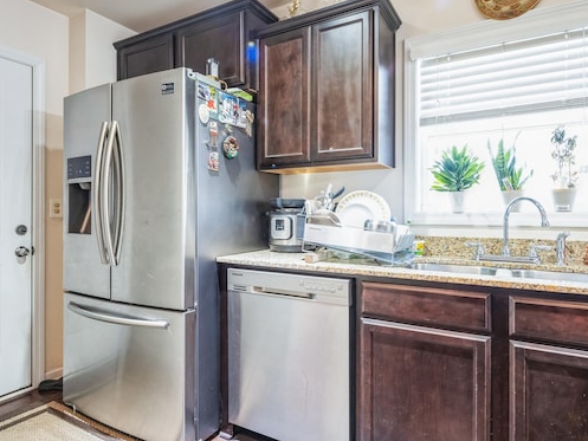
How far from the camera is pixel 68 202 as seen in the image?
210cm

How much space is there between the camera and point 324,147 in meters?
2.06

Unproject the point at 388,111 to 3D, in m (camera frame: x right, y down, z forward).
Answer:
(0.53, -0.61, 2.11)

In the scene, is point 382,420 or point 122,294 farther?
point 122,294

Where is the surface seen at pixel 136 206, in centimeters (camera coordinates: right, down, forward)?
(-77, -7, 184)

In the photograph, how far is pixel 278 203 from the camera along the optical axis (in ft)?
6.95

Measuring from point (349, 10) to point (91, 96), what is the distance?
143cm

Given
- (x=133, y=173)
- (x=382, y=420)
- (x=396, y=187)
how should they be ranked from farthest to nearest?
(x=396, y=187) > (x=133, y=173) > (x=382, y=420)

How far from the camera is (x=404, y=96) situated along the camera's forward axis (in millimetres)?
2197

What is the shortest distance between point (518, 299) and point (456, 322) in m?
0.22

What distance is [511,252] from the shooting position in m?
1.88

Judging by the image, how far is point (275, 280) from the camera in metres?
1.77

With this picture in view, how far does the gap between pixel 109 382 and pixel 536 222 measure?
2.31 m

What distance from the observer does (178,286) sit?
1734 mm

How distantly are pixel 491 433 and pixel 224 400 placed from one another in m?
1.21

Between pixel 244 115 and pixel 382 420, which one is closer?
pixel 382 420

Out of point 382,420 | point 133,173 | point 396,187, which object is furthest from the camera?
point 396,187

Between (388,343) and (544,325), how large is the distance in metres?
0.54

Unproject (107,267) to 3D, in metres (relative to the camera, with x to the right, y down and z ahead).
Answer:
(-0.96, 0.24, 1.93)

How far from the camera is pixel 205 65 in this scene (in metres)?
2.36

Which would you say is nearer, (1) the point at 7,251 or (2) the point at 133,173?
(2) the point at 133,173

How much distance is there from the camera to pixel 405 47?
2185 mm

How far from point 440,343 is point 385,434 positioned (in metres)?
0.46
